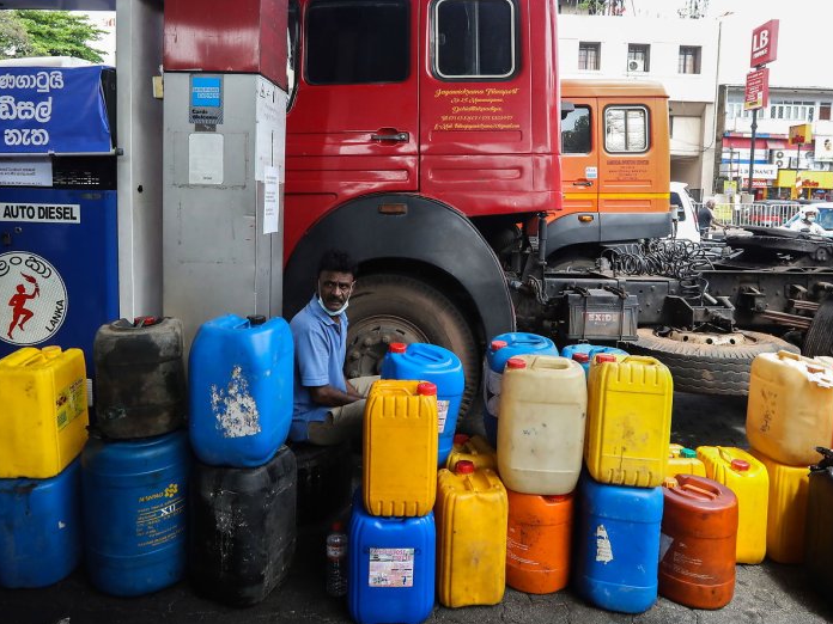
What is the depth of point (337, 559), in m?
2.617
